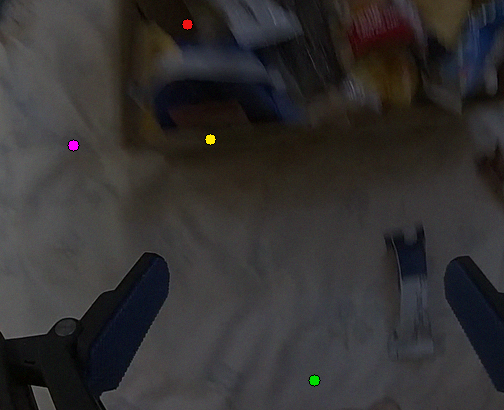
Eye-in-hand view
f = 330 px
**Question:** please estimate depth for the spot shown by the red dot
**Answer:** 23.5 cm

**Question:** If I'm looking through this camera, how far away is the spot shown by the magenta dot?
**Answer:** 24.4 cm

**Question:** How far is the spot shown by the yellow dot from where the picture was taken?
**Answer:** 15.6 cm

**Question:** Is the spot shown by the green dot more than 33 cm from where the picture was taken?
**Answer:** nope

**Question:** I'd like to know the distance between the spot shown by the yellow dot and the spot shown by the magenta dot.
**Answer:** 16.0 cm

